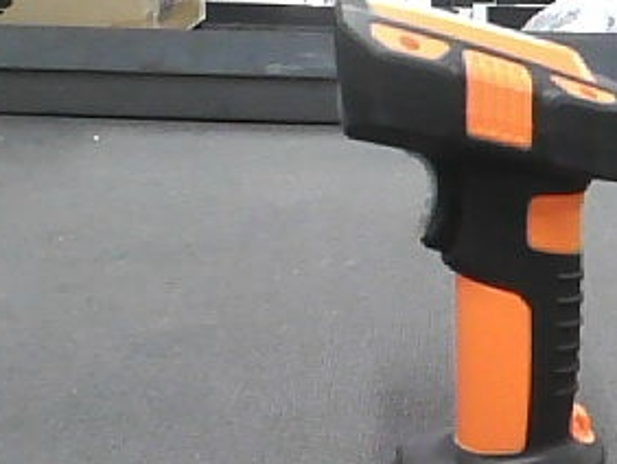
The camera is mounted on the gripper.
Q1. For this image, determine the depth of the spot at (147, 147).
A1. 0.905 meters

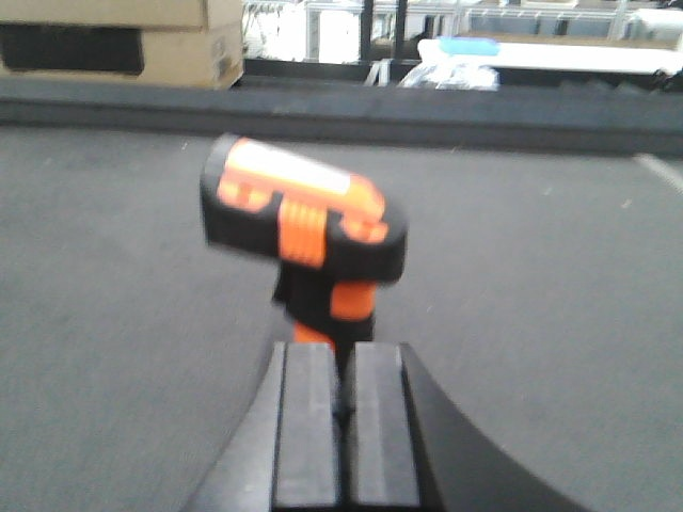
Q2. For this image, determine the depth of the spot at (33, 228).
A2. 0.589 meters

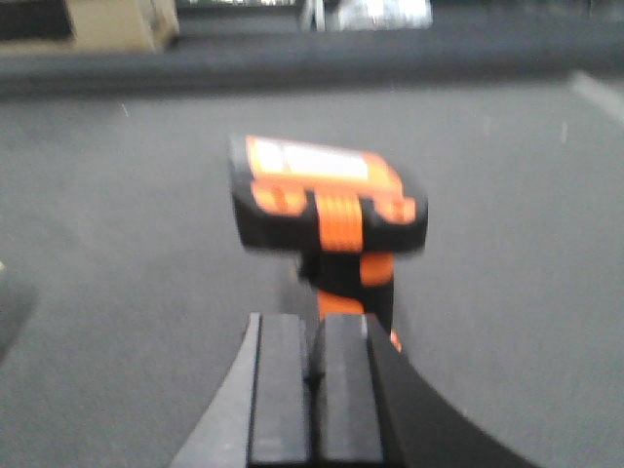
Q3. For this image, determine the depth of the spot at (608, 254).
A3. 0.429 meters

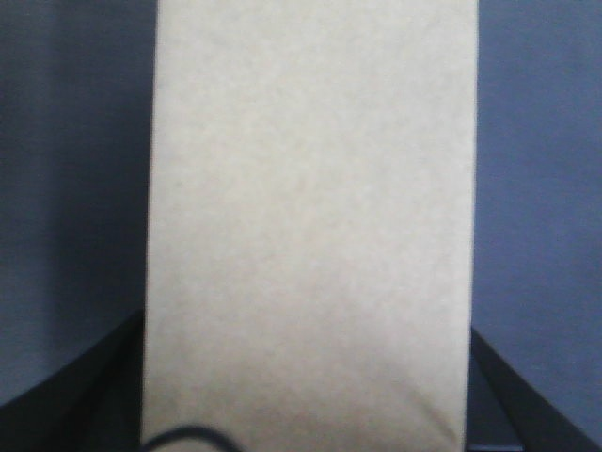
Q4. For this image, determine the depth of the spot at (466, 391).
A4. 0.079 meters

